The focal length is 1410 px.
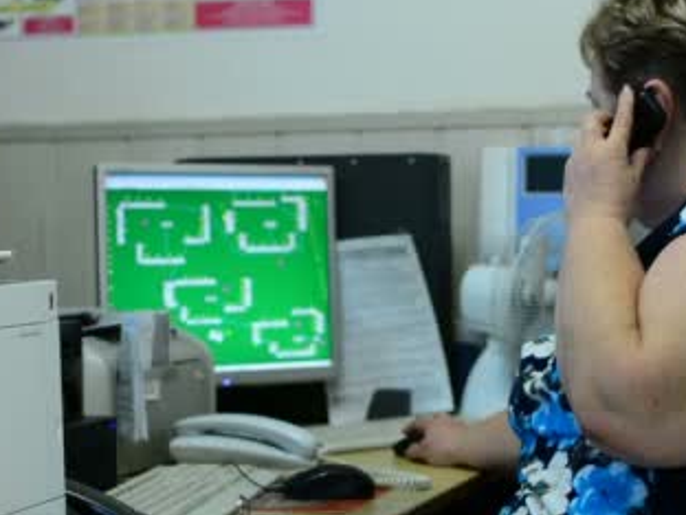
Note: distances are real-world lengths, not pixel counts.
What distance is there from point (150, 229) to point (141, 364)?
409mm

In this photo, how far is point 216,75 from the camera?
8.97ft

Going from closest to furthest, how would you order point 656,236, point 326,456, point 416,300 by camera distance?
point 656,236 → point 326,456 → point 416,300

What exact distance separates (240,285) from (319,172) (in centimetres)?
25

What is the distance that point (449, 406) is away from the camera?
7.87ft

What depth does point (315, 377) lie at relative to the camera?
2.37 metres

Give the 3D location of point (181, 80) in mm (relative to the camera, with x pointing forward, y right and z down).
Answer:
(2753, -312, -342)

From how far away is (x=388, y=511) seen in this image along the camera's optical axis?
1.62 metres

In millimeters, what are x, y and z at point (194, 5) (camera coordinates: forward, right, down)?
(2738, -285, -484)

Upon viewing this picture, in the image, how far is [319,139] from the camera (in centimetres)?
264

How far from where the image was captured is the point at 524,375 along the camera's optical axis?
1.57m

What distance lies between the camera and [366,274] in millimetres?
2438

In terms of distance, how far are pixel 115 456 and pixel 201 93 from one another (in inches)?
46.5

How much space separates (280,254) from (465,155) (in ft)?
1.40

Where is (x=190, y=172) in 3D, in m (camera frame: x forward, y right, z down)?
(2.28, -0.24, -0.14)

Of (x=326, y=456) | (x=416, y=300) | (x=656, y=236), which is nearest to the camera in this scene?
(x=656, y=236)

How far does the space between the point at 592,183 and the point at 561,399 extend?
0.23m

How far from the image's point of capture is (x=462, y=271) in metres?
2.58

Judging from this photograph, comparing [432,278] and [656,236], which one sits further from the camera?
[432,278]

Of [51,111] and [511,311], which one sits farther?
[51,111]

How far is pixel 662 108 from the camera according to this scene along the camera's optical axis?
1440 mm

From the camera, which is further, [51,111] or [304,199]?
[51,111]

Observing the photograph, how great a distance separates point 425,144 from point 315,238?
32 cm
